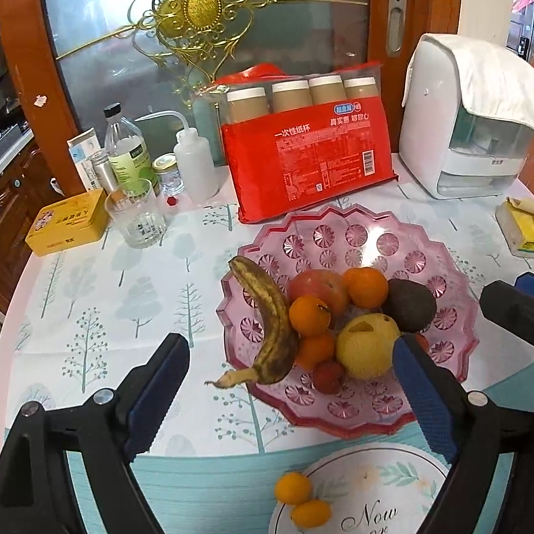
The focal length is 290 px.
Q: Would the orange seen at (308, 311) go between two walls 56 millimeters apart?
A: yes
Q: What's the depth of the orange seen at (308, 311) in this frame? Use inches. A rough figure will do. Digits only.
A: 10
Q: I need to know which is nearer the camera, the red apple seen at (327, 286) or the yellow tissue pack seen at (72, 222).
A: red apple
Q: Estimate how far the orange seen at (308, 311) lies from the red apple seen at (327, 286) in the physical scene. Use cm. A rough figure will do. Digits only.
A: 5
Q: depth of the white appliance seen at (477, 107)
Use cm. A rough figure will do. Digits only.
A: 30
